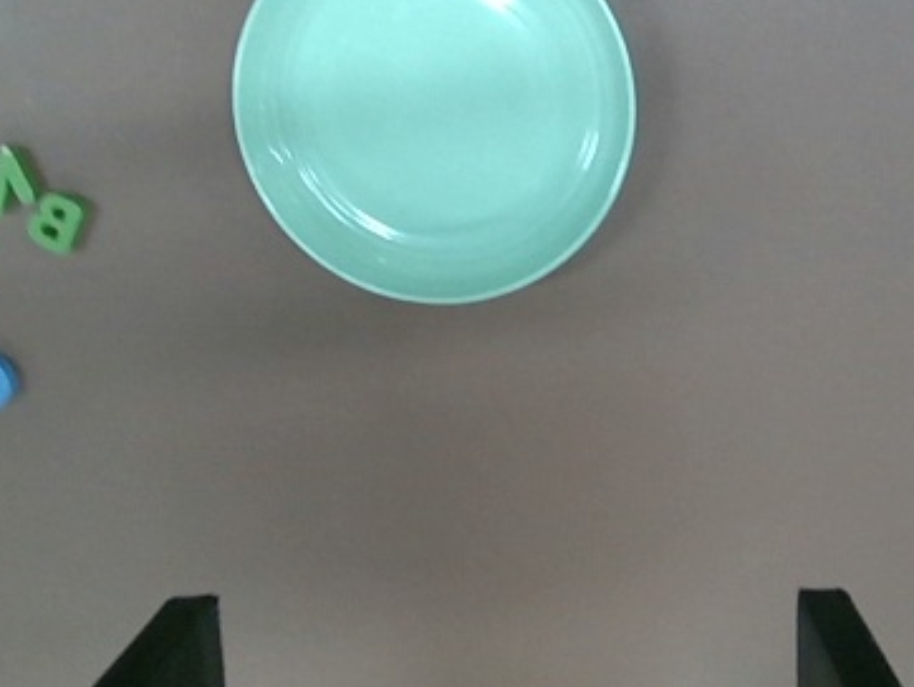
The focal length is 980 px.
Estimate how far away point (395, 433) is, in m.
0.554
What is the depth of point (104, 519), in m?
0.576
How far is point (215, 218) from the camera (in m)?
0.522
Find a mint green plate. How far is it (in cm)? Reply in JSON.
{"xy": [435, 102], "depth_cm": 49.8}
